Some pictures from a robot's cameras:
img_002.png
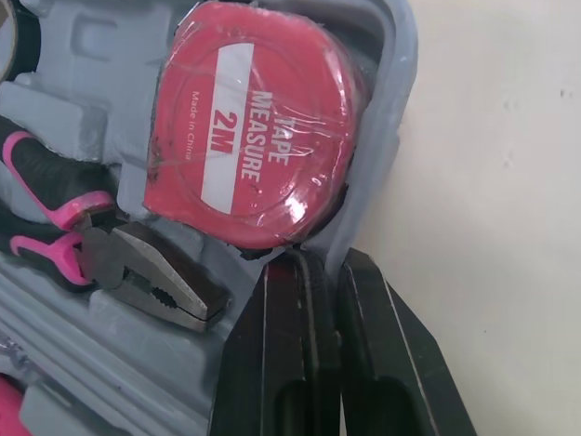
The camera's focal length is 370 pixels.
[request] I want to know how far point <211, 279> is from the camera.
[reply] 0.114 meters
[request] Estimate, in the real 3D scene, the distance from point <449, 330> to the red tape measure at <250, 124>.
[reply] 0.078 meters
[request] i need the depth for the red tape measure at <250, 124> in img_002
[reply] 0.085 meters
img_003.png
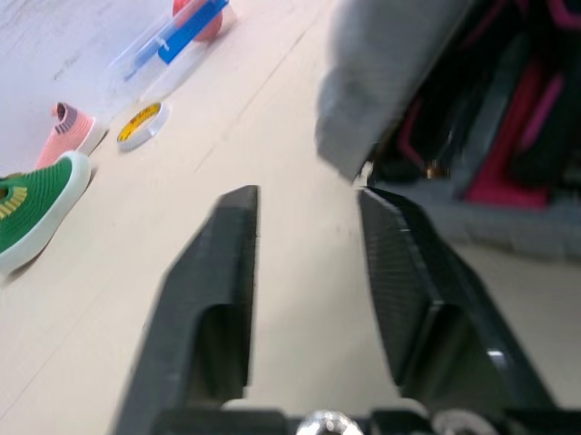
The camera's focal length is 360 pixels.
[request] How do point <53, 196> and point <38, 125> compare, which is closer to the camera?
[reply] Point <53, 196>
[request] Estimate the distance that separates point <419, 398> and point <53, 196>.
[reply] 0.482 meters
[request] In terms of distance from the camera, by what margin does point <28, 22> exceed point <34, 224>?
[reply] 0.115 meters
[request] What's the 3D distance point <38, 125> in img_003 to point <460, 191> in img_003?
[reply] 0.615 meters
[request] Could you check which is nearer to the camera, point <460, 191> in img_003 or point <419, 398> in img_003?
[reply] Point <419, 398> in img_003
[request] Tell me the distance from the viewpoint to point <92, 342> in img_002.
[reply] 0.125 meters
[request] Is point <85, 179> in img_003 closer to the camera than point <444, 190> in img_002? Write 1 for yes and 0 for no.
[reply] 0
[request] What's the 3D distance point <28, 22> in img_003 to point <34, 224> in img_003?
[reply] 0.332 meters
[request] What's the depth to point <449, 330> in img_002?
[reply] 0.103 meters
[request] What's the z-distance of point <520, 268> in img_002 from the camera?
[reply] 0.098 meters
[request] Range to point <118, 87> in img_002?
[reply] 0.122 meters
